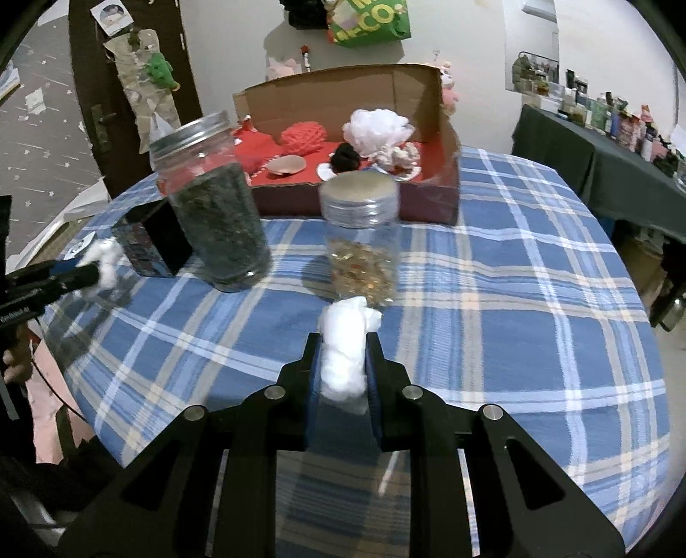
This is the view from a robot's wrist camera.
1. Depth reading at the spot at (x=520, y=389)? Use centimetres.
10.7
2. white cotton wad visible?
yes
3. how much farther is the spot at (x=263, y=141) compared to the spot at (x=267, y=192)
Use centimetres.
20.3
